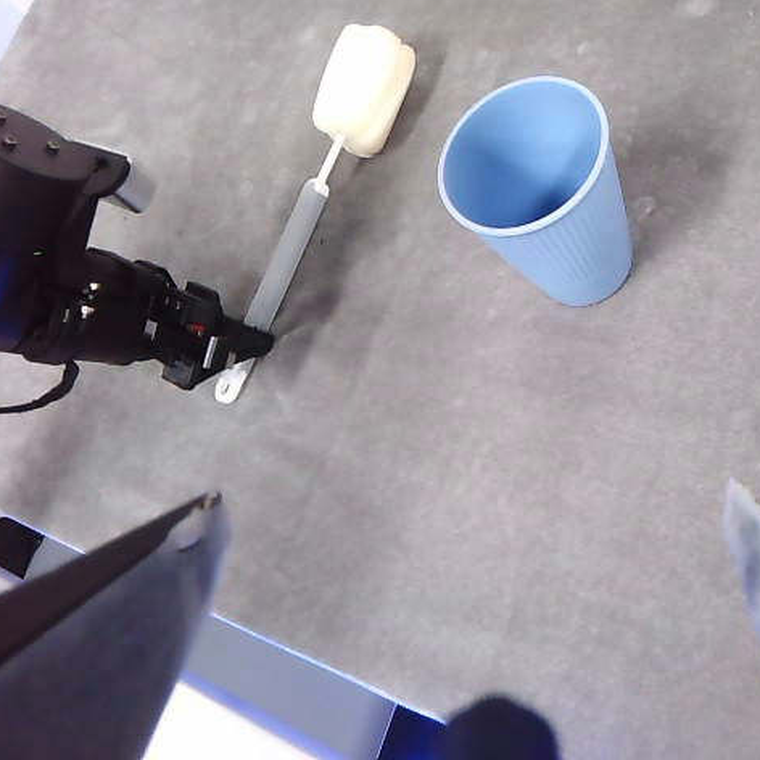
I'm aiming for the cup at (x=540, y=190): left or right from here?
right
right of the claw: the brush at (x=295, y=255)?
no
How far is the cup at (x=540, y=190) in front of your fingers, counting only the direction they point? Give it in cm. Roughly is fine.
approximately 30 centimeters
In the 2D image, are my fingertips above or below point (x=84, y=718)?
above
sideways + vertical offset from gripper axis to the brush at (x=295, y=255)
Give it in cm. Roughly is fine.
13 centimeters left, then 3 centimeters down
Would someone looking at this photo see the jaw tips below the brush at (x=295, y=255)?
yes
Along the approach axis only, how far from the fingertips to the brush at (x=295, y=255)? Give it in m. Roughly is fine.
approximately 0.38 meters
